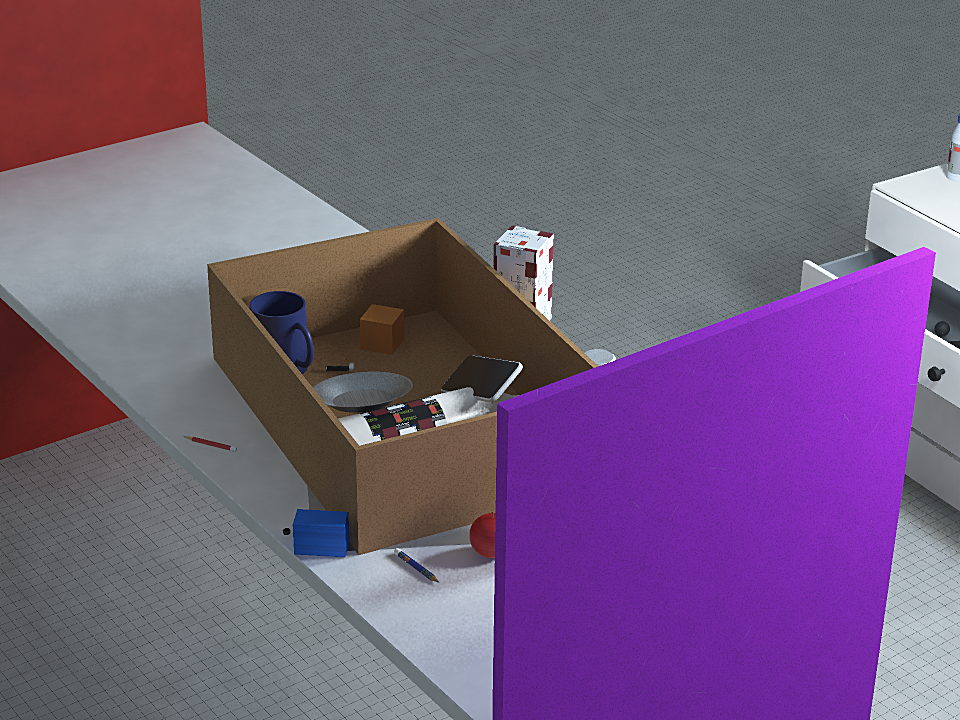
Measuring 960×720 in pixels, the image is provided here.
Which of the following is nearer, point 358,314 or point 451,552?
point 451,552

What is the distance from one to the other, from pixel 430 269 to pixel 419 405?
45.1 cm

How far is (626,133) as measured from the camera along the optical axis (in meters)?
5.518

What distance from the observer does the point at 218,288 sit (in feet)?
9.784

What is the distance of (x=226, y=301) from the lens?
2.957 metres

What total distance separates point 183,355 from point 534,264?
0.594 meters

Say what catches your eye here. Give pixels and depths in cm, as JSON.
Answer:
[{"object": "block", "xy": [321, 533], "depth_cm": 260.5}, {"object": "plate", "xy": [363, 390], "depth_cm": 286.5}]

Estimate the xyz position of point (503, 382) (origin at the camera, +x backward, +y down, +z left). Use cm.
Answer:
(-279.5, 3.3, -3.4)

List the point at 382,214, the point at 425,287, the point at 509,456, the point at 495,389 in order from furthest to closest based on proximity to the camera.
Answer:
the point at 382,214, the point at 425,287, the point at 495,389, the point at 509,456

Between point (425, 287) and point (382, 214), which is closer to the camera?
point (425, 287)

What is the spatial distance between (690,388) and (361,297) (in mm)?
1058

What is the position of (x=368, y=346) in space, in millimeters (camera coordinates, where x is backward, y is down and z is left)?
(-3112, -22, 180)

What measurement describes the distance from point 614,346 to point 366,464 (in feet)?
6.345

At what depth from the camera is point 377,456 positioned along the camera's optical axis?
2.565 m

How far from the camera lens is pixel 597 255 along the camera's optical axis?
483.9cm

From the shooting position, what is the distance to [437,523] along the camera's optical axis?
8.745 ft

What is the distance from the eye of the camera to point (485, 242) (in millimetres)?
4897

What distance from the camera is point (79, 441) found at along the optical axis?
4.057 metres
